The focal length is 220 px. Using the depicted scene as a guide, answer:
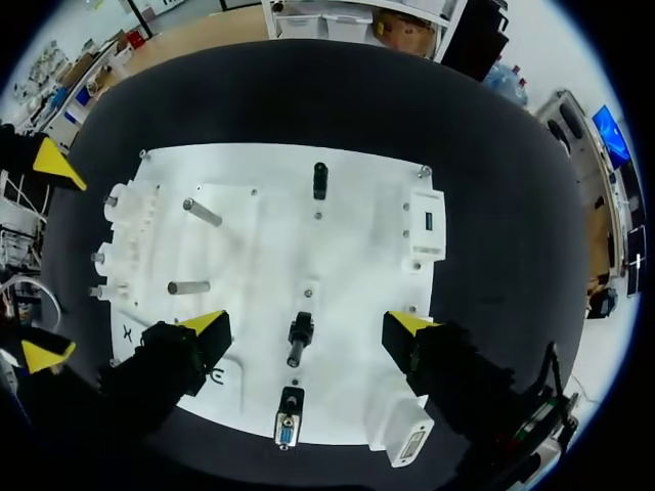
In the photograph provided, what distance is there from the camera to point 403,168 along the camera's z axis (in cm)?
16.1

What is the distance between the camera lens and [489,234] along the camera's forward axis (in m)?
0.154

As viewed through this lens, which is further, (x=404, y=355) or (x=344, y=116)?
(x=344, y=116)

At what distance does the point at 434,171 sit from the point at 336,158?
0.090 meters

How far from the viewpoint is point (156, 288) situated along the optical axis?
0.145 meters

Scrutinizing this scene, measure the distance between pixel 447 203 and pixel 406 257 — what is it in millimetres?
67

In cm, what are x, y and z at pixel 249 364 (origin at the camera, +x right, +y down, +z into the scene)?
(-4.9, 9.3, 13.5)

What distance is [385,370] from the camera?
0.433ft

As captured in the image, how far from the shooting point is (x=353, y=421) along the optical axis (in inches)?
4.89

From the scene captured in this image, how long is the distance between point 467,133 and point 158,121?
366mm

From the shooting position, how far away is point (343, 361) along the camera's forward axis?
5.31 inches

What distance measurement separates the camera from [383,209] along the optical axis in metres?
0.154

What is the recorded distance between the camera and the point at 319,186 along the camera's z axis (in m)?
0.126

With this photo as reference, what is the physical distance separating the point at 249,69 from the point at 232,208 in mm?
195

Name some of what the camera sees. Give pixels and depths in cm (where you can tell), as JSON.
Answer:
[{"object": "grey multi-pin connector", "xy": [288, 431]}, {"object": "short black connector", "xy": [298, 339], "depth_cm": 11.1}, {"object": "white socket block", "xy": [427, 219], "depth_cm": 13.1}]

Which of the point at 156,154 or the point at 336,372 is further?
the point at 156,154

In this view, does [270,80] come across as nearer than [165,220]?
No

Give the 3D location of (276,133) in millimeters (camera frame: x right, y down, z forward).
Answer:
(-35, -95, 175)
